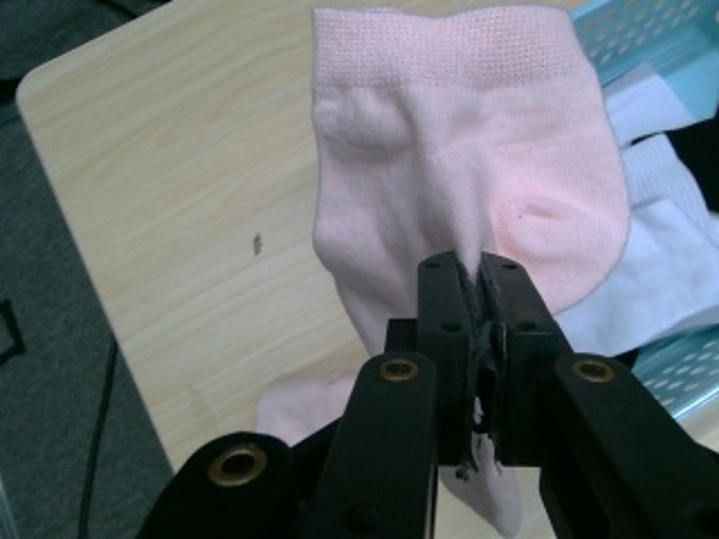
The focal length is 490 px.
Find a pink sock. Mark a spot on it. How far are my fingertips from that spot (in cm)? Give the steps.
Where the fingertips would meet: at (466, 302), depth ≈ 11.4 cm
Pink sock: at (468, 158), depth ≈ 12.2 cm
Forward = object depth - fingertip depth = 12.2 - 11.4 = 0.8 cm
Right of the fingertips ≈ 0.1 cm
Down from the fingertips ≈ -3.5 cm
Straight-line distance = √(forward² + right² + down²) = √(0.8² + 0.1² + (-3.5)²) = 3.6 cm
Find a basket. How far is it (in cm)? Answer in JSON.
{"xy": [706, 41], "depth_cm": 35.6}
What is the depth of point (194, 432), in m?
0.310
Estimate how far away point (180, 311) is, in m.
0.328
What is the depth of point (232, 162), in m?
0.352
